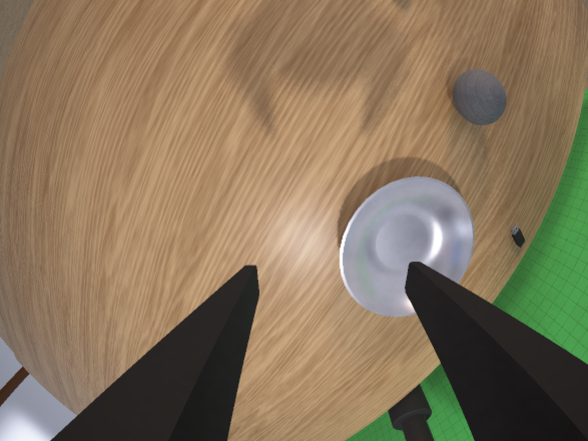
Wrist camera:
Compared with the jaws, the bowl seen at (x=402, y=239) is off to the right.
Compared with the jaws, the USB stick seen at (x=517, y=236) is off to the right.
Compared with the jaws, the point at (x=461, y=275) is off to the right.
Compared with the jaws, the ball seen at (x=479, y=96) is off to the right.
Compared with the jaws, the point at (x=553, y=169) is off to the right.
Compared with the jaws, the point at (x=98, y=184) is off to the left.
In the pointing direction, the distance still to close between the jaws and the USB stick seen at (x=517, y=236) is 16.5 cm.
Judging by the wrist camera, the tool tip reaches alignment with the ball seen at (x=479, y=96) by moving up.
